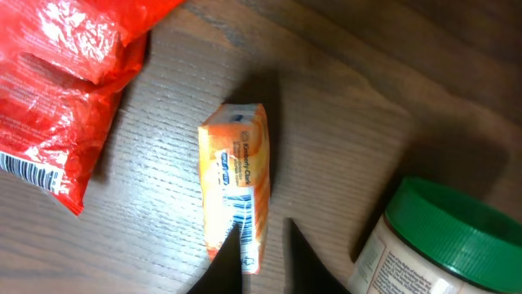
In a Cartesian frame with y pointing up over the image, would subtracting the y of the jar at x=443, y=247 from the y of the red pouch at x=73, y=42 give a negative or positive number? Positive.
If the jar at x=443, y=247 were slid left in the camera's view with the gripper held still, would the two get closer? Yes.
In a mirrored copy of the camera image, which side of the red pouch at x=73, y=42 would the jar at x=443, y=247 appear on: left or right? Left.
